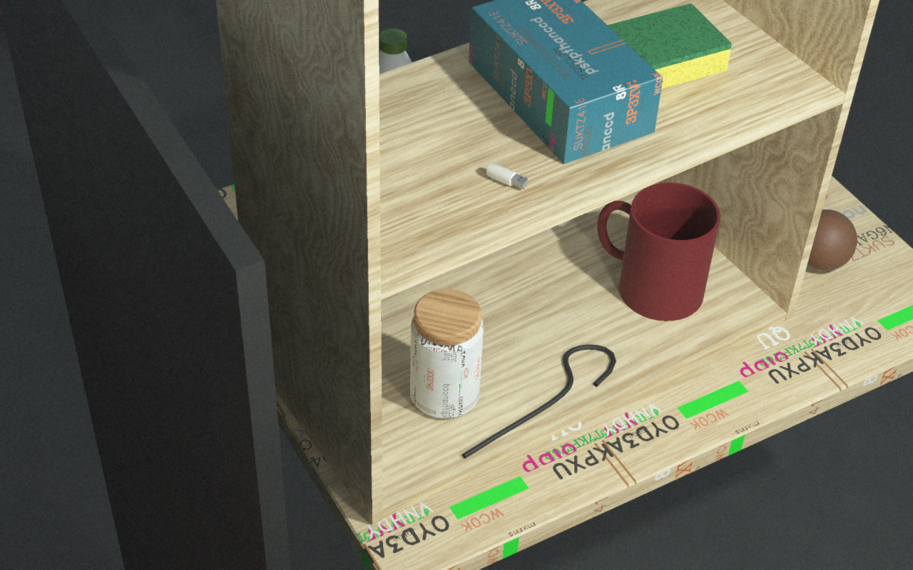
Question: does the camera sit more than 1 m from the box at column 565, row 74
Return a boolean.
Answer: true

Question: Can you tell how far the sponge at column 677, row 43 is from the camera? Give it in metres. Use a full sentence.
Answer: The sponge at column 677, row 43 sits 1.36 m from the camera.

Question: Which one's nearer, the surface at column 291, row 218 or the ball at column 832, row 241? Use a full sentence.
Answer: Of the ball at column 832, row 241 and the surface at column 291, row 218, the one nearer the lens is the surface at column 291, row 218.

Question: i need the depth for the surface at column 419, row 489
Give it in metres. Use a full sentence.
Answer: In this image, the depth of the surface at column 419, row 489 is roughly 1.39 m.

